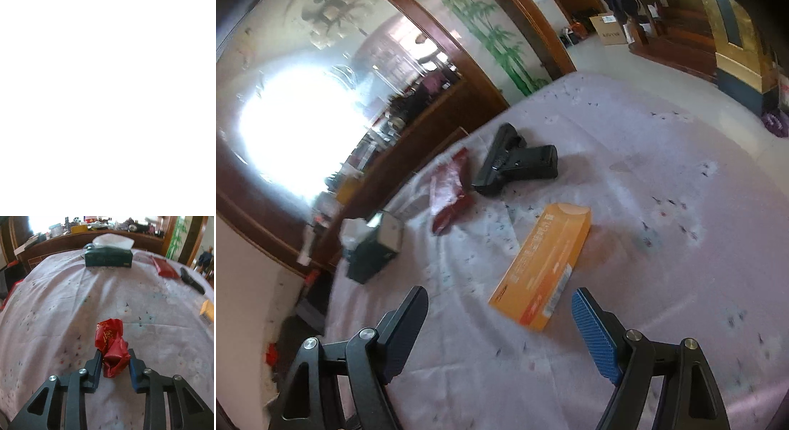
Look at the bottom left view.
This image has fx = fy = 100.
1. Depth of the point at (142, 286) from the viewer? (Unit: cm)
Around 23.1 centimetres.
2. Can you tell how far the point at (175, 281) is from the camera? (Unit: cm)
26.2 centimetres from the camera.
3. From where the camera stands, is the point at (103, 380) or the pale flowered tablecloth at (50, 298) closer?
The point at (103, 380) sits closer.
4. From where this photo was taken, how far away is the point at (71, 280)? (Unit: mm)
Maybe 245 millimetres.
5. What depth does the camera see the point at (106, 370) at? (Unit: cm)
I'd say 9.8 centimetres.
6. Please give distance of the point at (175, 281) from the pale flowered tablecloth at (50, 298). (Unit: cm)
Best guess: 37.3 centimetres.
